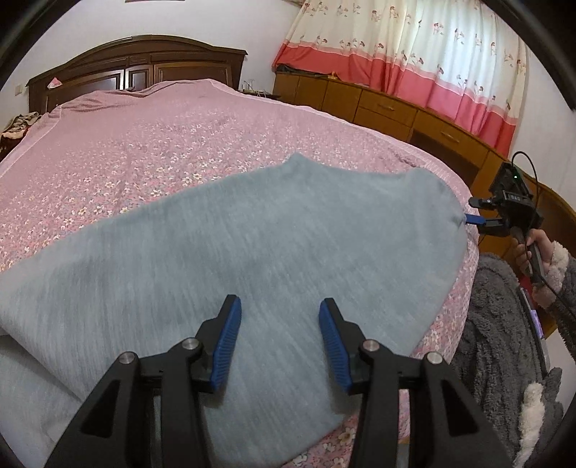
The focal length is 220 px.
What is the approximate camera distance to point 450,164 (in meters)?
1.232

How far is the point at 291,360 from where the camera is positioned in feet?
0.355

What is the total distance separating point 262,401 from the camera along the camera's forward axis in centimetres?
9.3

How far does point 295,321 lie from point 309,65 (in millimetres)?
2539

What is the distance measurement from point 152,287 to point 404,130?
1870 millimetres

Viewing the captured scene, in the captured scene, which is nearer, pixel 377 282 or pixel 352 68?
pixel 377 282

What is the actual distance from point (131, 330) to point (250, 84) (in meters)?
2.592

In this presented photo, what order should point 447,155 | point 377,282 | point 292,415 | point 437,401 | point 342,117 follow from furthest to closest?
point 342,117, point 447,155, point 377,282, point 292,415, point 437,401

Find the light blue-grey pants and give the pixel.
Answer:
[273,252]

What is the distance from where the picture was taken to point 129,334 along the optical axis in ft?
0.345

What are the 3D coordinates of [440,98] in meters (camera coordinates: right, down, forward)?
(1.435, -1.307, 1.216)

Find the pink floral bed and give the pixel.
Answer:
(144, 143)

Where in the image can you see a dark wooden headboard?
[136, 65]

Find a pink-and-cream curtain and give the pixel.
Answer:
(414, 57)

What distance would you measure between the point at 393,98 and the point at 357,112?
355 millimetres

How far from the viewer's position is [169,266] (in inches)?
5.47

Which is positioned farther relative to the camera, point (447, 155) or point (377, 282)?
point (447, 155)

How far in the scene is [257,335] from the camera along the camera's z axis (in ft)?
0.379

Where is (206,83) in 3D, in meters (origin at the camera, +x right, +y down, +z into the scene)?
(-0.570, -1.286, 1.327)

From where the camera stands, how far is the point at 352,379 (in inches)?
2.63

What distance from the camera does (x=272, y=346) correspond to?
11.3 cm
